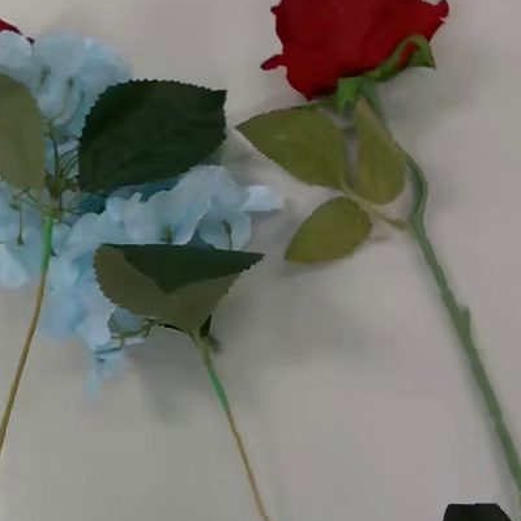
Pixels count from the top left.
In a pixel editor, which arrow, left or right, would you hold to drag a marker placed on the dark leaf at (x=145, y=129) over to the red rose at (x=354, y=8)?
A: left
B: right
B
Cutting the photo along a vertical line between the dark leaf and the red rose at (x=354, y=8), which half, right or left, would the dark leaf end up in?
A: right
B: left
B
